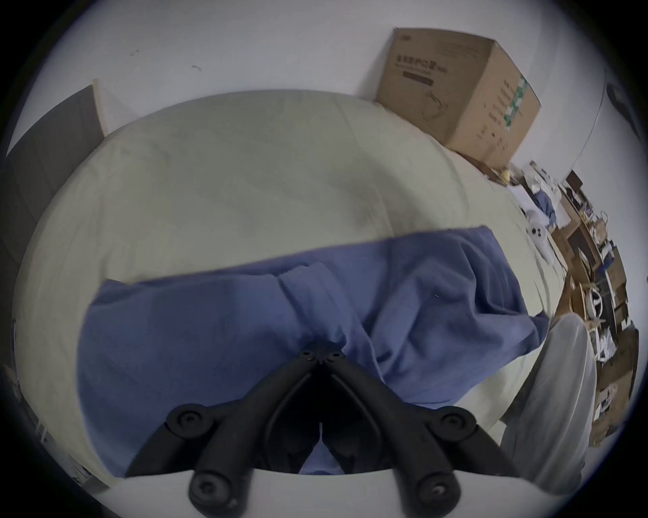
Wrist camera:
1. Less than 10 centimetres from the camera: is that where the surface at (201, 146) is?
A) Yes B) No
B)
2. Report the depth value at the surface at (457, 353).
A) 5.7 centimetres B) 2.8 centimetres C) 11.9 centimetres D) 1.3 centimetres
C)
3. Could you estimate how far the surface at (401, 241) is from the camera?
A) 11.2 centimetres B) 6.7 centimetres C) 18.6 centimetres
C)
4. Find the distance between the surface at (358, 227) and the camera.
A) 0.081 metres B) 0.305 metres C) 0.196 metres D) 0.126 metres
C)
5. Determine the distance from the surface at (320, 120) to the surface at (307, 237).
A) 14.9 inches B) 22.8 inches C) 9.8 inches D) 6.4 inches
A)
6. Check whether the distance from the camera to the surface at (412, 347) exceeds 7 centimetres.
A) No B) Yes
B)
